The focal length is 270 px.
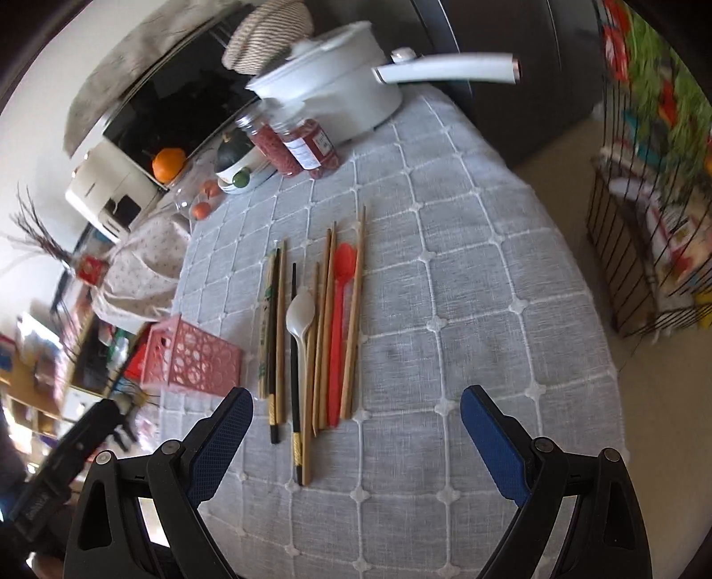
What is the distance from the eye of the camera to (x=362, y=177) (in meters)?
0.342

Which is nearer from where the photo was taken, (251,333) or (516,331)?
(516,331)

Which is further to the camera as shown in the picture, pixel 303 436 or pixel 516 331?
pixel 303 436

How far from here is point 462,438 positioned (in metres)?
0.176

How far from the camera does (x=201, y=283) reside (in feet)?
1.370

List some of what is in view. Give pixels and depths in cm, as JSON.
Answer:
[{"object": "basket", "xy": [192, 356], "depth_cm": 24.2}, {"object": "chopsticks", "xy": [310, 356], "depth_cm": 25.9}]

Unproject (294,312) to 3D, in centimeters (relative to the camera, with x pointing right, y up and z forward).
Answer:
(-6.6, 0.1, 28.1)

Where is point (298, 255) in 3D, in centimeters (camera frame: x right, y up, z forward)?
(-7.5, 7.2, 33.4)

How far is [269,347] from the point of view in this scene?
0.290m

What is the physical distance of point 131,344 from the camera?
0.744 m

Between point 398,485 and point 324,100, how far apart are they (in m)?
0.461

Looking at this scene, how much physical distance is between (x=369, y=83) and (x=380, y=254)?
0.914ft

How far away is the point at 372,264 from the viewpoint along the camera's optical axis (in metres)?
0.278

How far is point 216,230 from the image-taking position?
0.470 meters

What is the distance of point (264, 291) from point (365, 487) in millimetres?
256

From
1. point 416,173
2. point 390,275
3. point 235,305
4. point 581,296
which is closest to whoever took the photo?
point 581,296

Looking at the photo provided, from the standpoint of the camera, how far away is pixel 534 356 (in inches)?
6.85

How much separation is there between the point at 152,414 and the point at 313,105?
3.741ft
